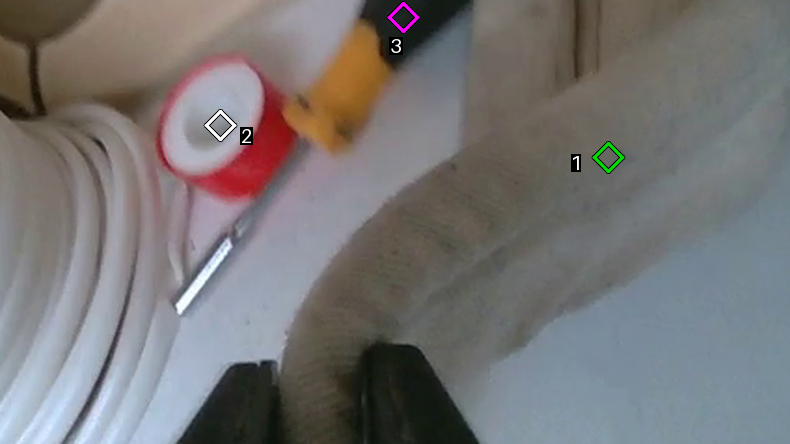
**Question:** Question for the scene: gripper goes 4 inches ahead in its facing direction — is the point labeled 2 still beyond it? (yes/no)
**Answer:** Yes.

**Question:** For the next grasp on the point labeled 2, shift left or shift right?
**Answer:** Left.

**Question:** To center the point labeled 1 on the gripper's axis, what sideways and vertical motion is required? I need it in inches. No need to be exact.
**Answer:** Right by 2 inches, then up by 0 inches.

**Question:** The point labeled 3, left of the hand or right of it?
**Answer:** Right.

